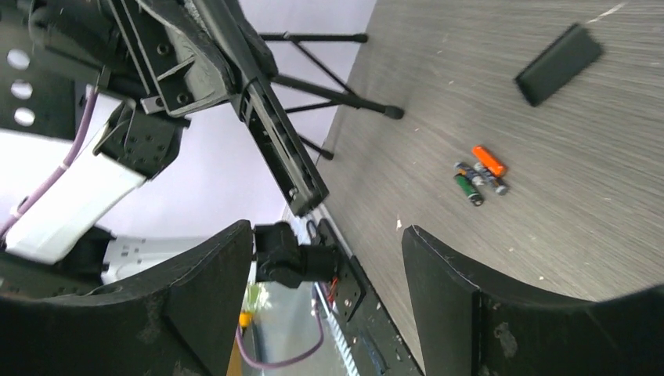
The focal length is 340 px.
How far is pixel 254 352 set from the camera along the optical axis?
87.1 centimetres

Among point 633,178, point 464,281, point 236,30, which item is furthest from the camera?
point 633,178

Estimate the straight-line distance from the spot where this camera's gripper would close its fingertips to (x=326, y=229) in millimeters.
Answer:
481

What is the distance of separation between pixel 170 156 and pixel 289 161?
23.1 centimetres

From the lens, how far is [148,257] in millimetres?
449

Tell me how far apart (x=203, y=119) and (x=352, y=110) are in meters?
0.311

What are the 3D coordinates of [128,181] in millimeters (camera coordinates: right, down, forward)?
(-207, -8, 338)

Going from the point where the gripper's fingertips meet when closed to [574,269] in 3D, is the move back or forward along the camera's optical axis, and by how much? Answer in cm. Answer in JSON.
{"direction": "forward", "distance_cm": 10.4}

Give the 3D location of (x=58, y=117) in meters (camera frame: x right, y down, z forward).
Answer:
(-0.424, -0.111, 0.515)

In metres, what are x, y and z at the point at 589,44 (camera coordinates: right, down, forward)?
(0.203, -0.116, 0.267)

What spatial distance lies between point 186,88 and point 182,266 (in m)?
0.146

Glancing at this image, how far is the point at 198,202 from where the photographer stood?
2.566 feet

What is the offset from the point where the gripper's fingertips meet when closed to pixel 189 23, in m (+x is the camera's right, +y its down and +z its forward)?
(-0.069, -0.099, 0.018)

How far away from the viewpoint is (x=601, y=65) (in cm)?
25.9

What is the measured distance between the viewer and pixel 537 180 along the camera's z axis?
0.291 metres

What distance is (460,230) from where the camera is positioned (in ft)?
1.175

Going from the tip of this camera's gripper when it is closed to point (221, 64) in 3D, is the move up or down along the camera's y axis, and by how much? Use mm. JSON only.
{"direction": "up", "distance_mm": 75}

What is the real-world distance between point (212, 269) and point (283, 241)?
421 mm

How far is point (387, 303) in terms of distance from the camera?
0.449 meters

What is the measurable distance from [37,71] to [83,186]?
0.273 metres

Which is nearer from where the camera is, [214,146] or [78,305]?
[78,305]

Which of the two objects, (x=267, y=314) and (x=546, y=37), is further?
(x=267, y=314)

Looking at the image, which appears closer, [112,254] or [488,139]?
[488,139]

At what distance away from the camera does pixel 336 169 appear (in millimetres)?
652

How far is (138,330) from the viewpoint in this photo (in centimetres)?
6.1

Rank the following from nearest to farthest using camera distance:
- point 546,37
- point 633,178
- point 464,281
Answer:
point 464,281, point 633,178, point 546,37

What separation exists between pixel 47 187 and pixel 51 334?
1.317 ft
